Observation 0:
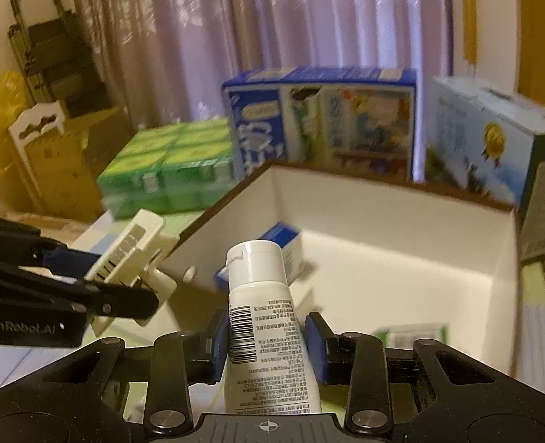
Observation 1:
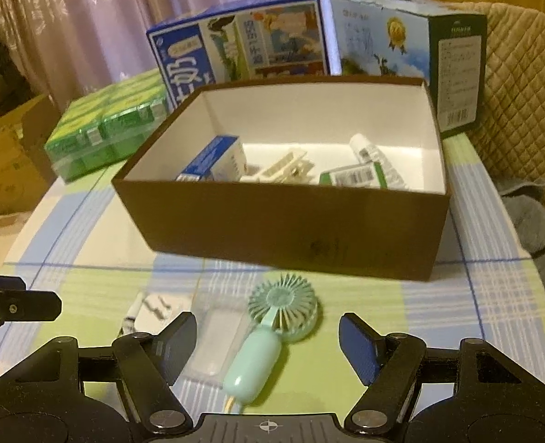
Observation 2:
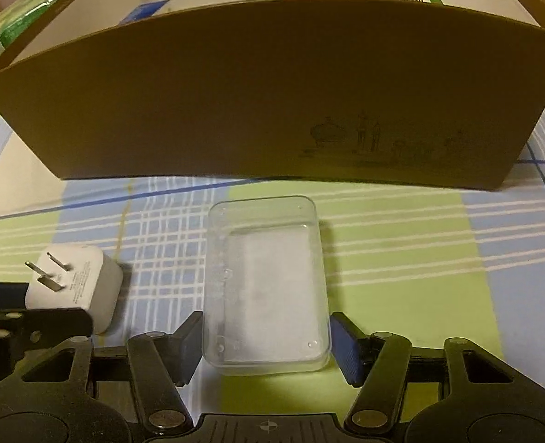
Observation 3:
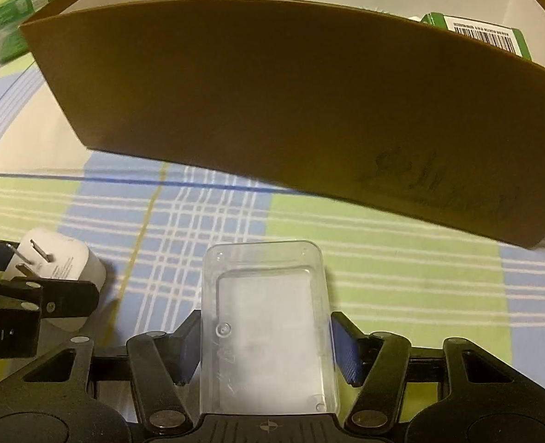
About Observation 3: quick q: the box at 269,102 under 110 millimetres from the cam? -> No
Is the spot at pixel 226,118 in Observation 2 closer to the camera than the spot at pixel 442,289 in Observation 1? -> Yes
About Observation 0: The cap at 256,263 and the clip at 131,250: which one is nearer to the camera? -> The cap
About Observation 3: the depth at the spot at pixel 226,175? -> Roughly 221 millimetres
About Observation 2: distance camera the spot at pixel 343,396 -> Roughly 148 millimetres
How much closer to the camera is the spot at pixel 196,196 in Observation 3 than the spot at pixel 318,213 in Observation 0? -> 283 millimetres
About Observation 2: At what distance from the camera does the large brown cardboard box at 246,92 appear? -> Roughly 158 millimetres
